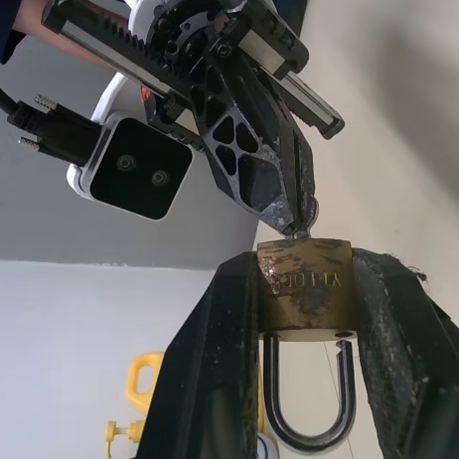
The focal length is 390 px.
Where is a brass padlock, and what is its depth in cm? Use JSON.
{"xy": [307, 305], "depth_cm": 8.6}
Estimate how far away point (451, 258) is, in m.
0.209
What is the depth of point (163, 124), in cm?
16.7
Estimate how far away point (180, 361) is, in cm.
6.5
